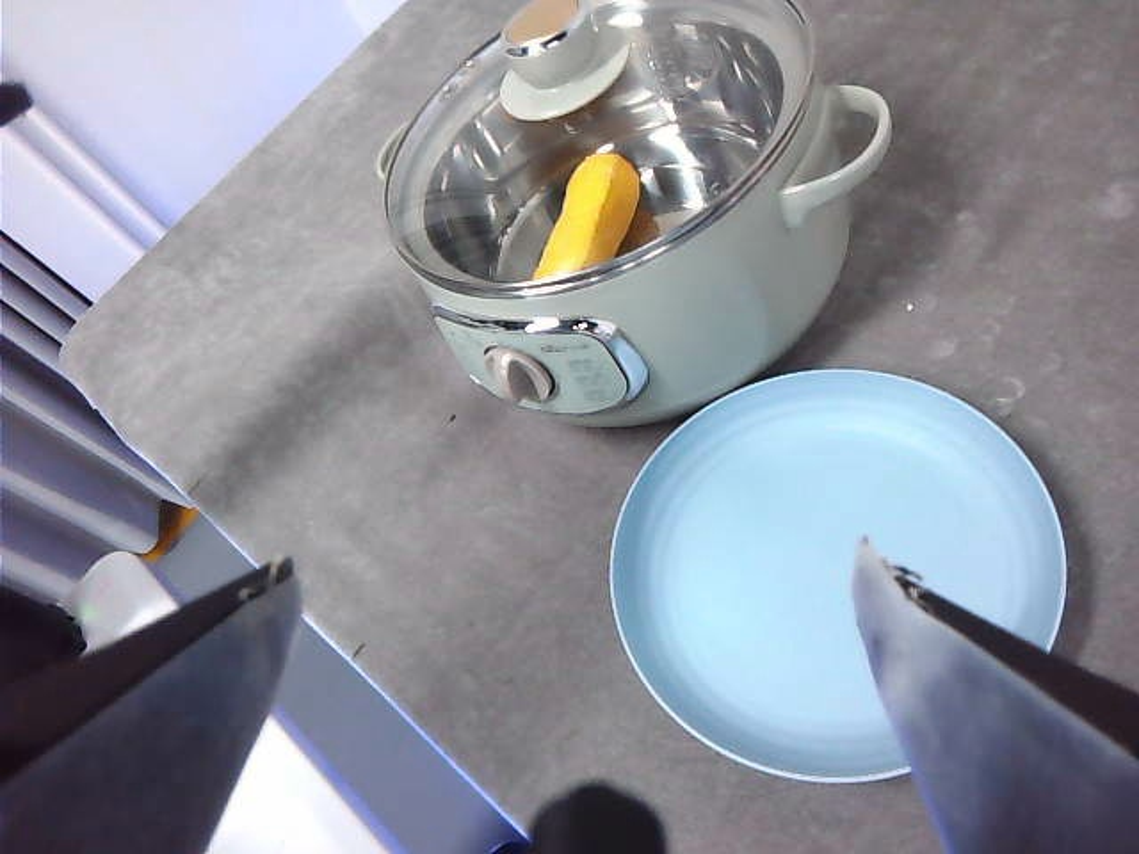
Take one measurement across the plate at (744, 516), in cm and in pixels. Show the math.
Physical size ≈ 19.8 cm
Edge pixels: (666, 708), (993, 425)
Size in the image = √((993 − 666)² + (708 − 425)²) = 432 px
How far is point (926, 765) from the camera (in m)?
0.11
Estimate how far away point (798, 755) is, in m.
0.34
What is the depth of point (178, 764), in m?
0.10
